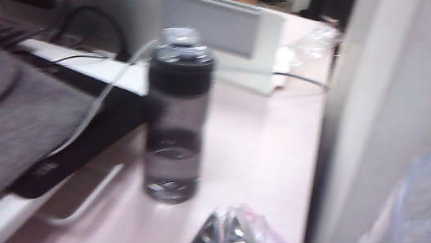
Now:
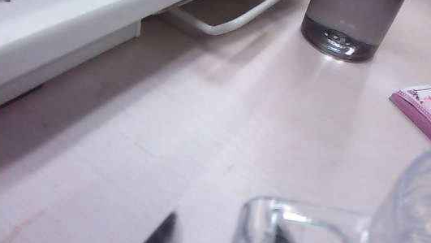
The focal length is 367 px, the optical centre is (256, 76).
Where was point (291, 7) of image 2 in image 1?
[135, 163]
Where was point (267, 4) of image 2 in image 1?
[102, 186]
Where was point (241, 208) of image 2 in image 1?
out of view
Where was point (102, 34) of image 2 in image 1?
out of view
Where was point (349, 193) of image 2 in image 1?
out of view
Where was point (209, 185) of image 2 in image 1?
out of view
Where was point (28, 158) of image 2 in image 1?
out of view
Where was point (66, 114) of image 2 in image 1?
out of view
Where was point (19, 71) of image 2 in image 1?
out of view
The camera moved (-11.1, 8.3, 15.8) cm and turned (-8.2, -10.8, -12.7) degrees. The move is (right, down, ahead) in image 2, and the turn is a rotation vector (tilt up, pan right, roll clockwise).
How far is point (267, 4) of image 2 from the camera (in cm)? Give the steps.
Match in image 1: (102, 186)
Lens distortion: small
Corrected for the turn = (102, 186) rotated by (8.2, 10.8, 12.7) degrees = (168, 100)
Shift in x = 168 - 267 = -99 px
Pixels from centre = 168 - 256 = -88 px
Depth = (focal length · move right - pixels from centre · move ahead) / shift = (367 · (-11.1) - (-88) · 15.8) / (-99) = (-4073.7 - (-1390.4)) / (-99) = -2683.3 / (-99) = 27.1 cm
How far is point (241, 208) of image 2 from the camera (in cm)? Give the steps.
Match in image 1: out of view, so can't triangulate
Estimated depth ≈ 17.7 cm
